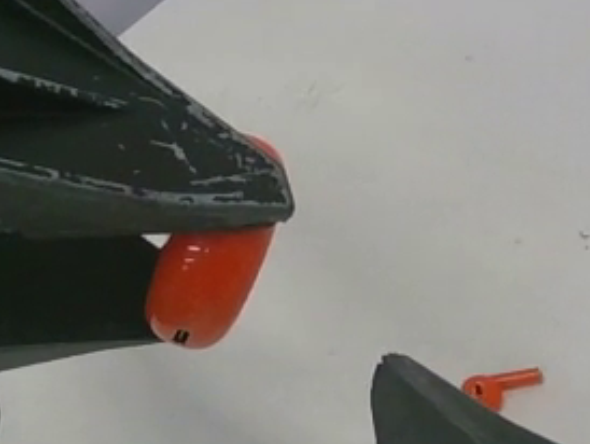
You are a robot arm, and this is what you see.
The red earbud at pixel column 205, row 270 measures 2.0 centimetres across.
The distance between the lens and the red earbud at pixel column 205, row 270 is 16.8 centimetres.
